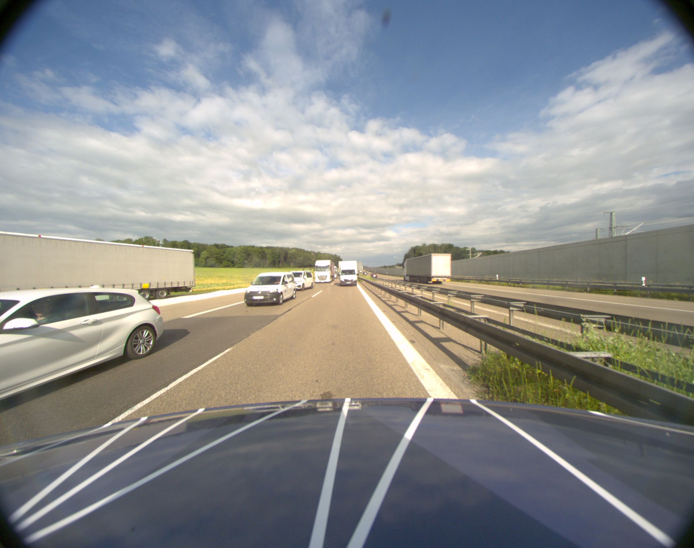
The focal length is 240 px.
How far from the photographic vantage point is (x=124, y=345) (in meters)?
4.40

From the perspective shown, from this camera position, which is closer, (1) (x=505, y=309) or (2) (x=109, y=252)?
(1) (x=505, y=309)

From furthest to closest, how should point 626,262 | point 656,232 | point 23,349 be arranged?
1. point 626,262
2. point 656,232
3. point 23,349

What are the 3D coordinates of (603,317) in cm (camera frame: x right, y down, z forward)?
(924, 147, 883)

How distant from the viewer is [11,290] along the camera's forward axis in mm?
11712

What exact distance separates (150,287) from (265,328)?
15.7 m

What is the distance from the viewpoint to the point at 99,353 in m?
3.95

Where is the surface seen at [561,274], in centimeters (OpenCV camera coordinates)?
(2505, -22, 2871)

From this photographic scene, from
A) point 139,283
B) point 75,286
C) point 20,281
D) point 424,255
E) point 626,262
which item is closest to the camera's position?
point 20,281

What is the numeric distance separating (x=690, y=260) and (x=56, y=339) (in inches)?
1278

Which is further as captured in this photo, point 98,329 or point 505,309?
point 505,309

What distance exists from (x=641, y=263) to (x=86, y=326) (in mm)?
34015

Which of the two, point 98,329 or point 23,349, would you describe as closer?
point 23,349

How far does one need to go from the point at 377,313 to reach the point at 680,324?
370 inches

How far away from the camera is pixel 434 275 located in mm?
30214

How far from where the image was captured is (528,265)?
111 feet

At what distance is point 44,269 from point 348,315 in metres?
16.4

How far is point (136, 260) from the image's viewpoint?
17.1m

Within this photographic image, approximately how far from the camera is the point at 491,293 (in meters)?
19.0

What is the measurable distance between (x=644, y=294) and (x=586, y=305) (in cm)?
914

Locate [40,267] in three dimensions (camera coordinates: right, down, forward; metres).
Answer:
(-16.04, -0.49, 12.71)

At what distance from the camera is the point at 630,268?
2156 cm

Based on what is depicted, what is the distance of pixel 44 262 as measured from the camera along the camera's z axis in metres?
12.8
